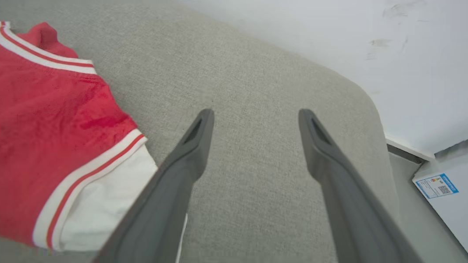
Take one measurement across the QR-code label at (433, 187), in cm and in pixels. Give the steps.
True size ≈ 11.0 cm
Opposite edges: (421, 191), (452, 182)
Size in pixels = √((452 − 421)² + (191 − 182)²) = 32 px
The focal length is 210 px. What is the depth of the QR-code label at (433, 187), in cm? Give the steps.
Distance = focal length × true size ÷ size in pixels = 210 × 11.0 ÷ 32 = 72.2 cm
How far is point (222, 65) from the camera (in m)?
0.326
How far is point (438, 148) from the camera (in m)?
0.791
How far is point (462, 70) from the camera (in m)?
0.550
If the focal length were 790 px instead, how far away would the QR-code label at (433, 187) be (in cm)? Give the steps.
Distance = focal length × true size ÷ size in pixels = 790 × 11.0 ÷ 32 = 271.6 cm
